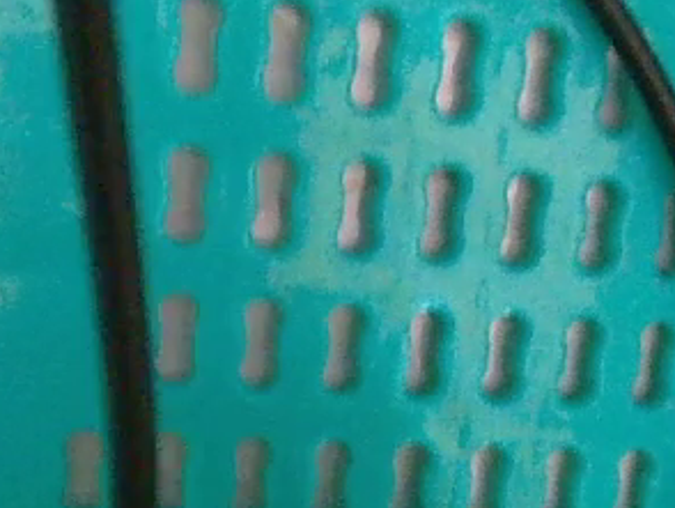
The spot at (164, 288) is how far from the camera? Reply in plain English. It's 3.6 inches away.
The spot at (177, 426) is how far from the camera? Reply in plain English. It's 3.7 inches away.
The spot at (60, 242) is how far from the camera? Reply in plain English. It's 3.5 inches away.
The spot at (42, 283) is how far from the camera? Reply in plain English. It's 3.5 inches away.
The spot at (478, 168) is how far from the camera? Reply in plain English. It's 3.8 inches away.
The spot at (476, 378) is how far from the camera? Reply in plain English. It's 4.0 inches away.
